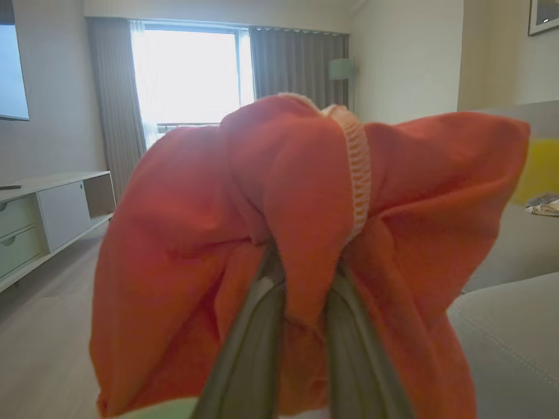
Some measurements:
Which sits further from the lens, the spot at pixel [397, 70] or the spot at pixel [171, 71]? the spot at pixel [171, 71]
Not the pixel distance, the real one: how far is the spot at pixel [397, 70] from the spot at pixel [28, 53]? Round it. Write numbers in words. two hundred eighty-six centimetres
Determine whether the spot at pixel [142, 68] is positioned farther from the camera than the spot at pixel [517, 91]. yes
Guess how far the spot at pixel [135, 126] is from the lens. Round it. Write numbers in words. three hundred nine centimetres
How far off is the spot at pixel [28, 53] from whoever took this picture? Round it. Write numbers in words. one hundred ninety-two centimetres
So how far away from us is the spot at pixel [42, 312] in this picture? Round it. Write numbers in words. one hundred thirty centimetres
Determine the distance from the spot at pixel [142, 68] to the spot at pixel [517, 91]. Round it. Write numbers in words. three hundred thirty-eight centimetres
